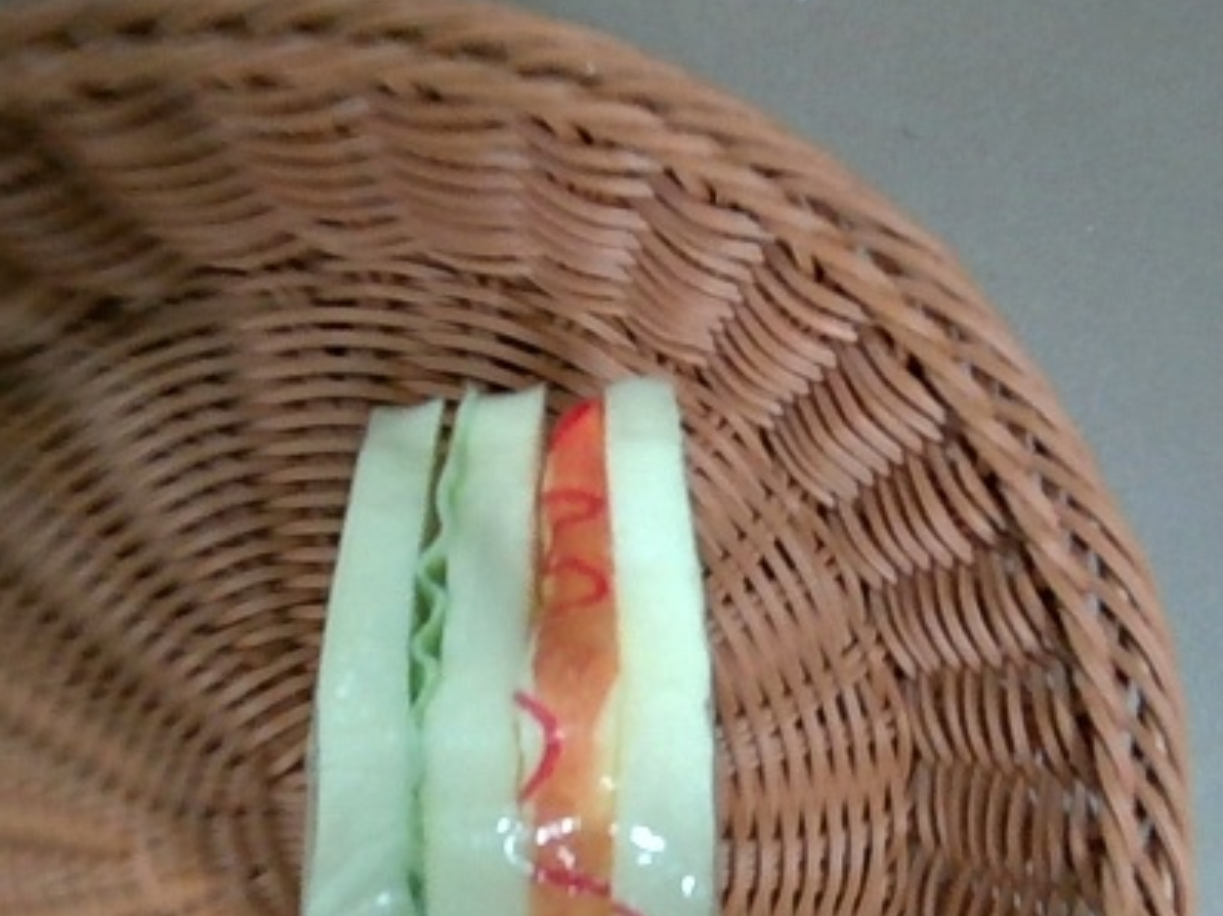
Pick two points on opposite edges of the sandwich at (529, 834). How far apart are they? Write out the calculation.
Actual span ≈ 4.4 cm
Edges: (308, 834), (717, 834)
Apparent span = 717 - 308 = 409 px
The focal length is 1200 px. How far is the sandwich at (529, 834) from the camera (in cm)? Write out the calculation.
Depth = focal length · actual span / apparent span = 1200 · 4.4 / 409 = 12.9 cm
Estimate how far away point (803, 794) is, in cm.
22.9
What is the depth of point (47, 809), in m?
0.229
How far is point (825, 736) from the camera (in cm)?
22.9
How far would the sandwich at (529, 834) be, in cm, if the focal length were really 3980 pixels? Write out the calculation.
Depth = focal length · actual span / apparent span = 3980 · 4.4 / 409 = 42.8 cm
